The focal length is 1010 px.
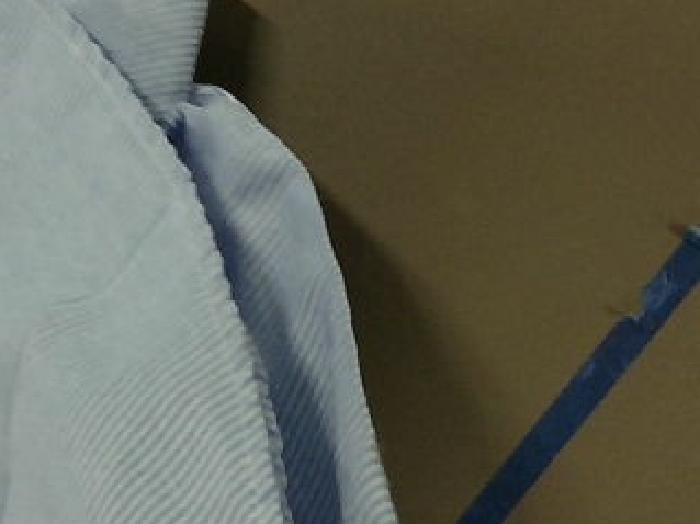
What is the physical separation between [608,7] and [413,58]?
0.05 metres

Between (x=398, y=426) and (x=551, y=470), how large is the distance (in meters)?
0.04

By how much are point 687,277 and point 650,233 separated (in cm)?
1.5

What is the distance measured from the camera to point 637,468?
0.959 feet

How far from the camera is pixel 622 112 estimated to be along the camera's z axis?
28.3 centimetres

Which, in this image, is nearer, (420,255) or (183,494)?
(183,494)

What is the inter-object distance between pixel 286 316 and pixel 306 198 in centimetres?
2.9

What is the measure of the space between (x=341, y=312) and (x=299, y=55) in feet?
0.32

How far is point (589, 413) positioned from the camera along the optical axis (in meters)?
0.29

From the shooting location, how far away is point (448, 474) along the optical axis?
29.8 centimetres

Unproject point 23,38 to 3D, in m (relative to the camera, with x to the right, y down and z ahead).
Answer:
(-0.086, -0.059, 0.257)

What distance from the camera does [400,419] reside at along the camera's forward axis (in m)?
0.30

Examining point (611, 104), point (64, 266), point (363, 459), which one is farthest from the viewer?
point (611, 104)

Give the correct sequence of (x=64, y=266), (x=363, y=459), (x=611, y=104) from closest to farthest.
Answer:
(x=363, y=459) → (x=64, y=266) → (x=611, y=104)

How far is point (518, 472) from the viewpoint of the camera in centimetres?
29.4

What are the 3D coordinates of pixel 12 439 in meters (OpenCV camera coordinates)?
(-0.084, 0.044, 0.248)

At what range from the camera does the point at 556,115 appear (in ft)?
0.94

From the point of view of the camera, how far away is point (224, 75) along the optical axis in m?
0.29

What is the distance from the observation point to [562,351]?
29.2cm

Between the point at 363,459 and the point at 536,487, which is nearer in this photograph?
the point at 363,459

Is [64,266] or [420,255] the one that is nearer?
[64,266]

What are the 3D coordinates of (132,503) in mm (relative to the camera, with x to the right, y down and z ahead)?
(-45, 50, 211)

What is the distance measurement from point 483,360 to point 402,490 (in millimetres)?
44
